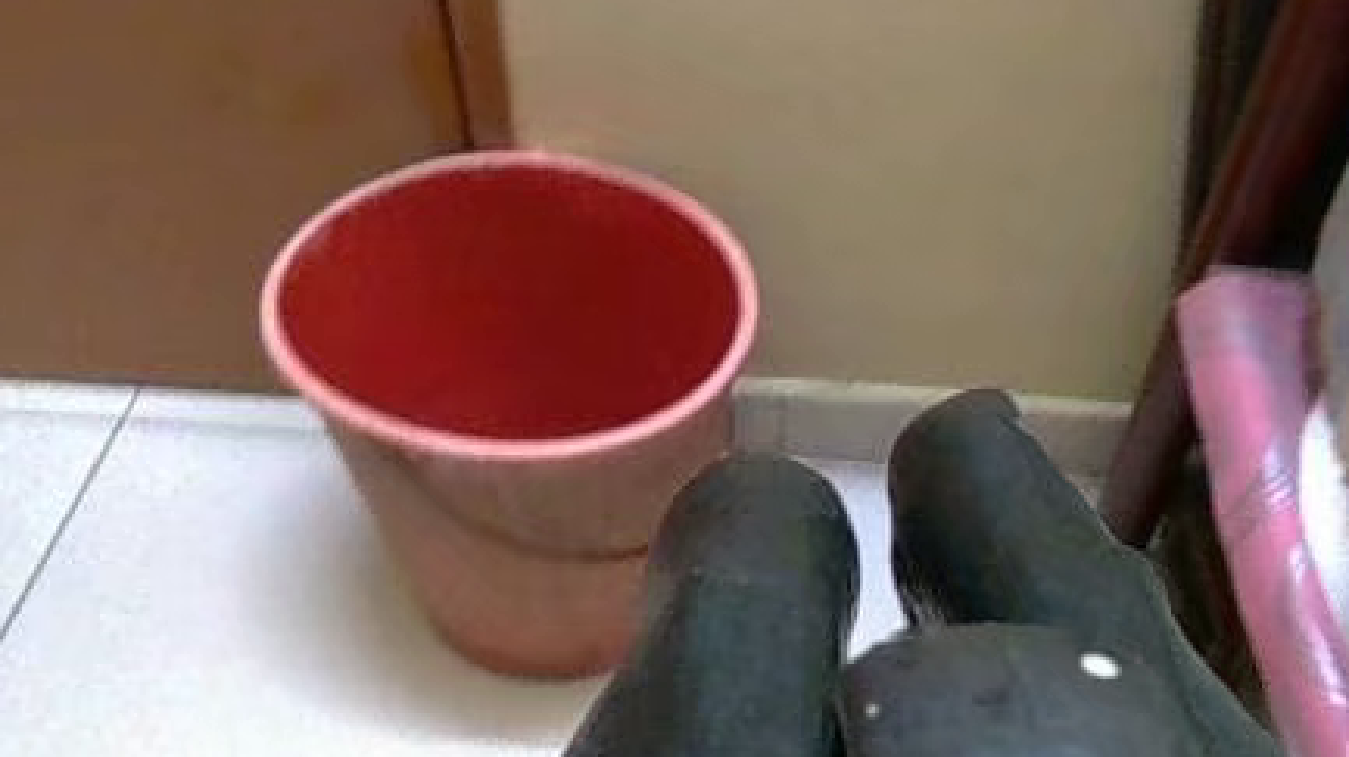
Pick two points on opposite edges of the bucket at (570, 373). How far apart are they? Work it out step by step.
Actual size ~ 26.9 cm
Endpoints: (364, 499), (750, 264)
Apparent size = sqrt((750 - 364)**2 + (499 - 264)**2) = 452 px
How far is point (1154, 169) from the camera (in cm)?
83.1
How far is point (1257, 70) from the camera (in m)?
0.686
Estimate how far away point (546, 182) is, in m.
0.844
